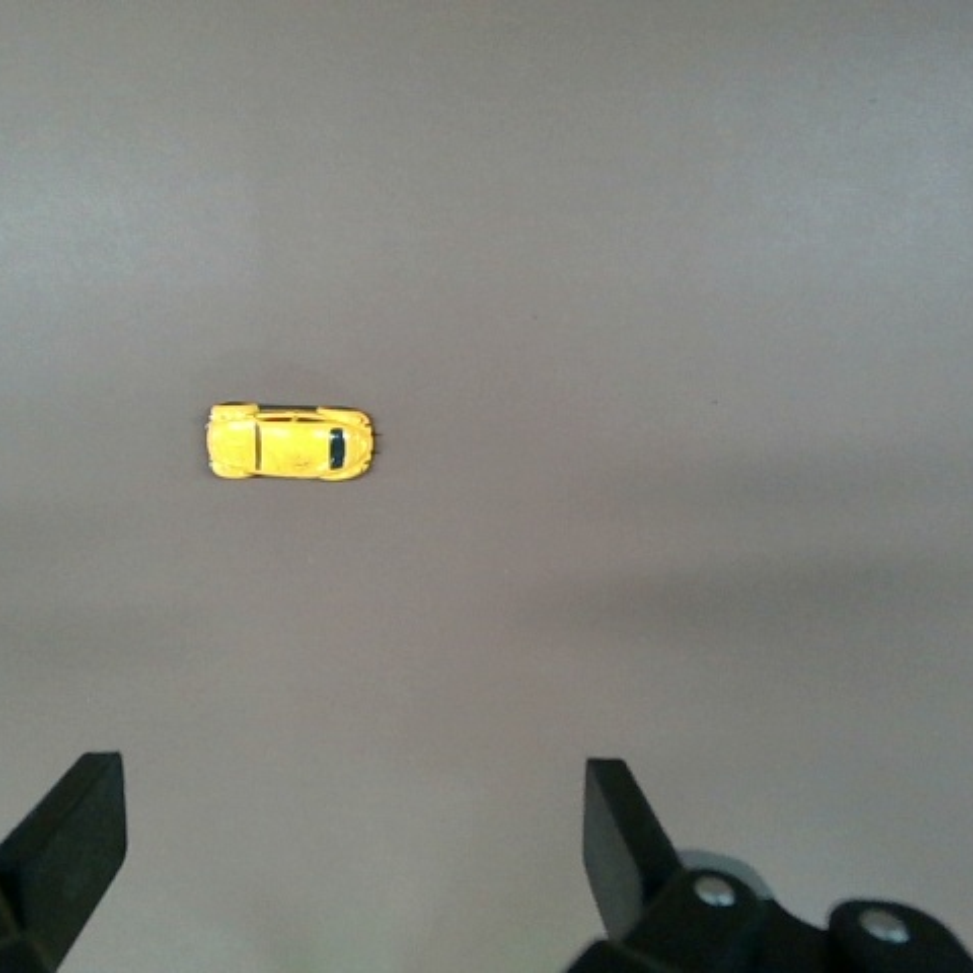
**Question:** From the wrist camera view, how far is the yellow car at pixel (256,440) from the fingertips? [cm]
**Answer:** The gap from the gripper tips to the yellow car at pixel (256,440) is around 35 cm.

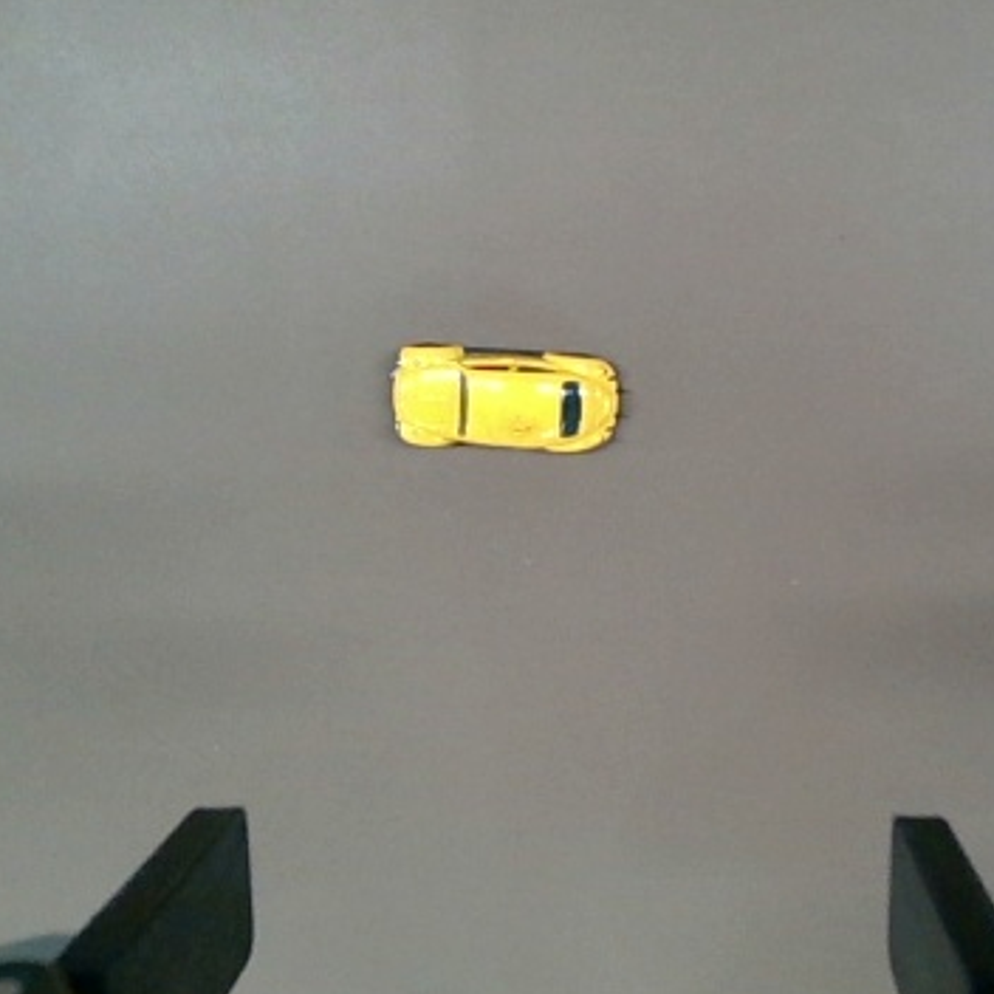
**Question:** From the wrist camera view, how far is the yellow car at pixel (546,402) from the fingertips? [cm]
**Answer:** The gap from the gripper tips to the yellow car at pixel (546,402) is around 35 cm.

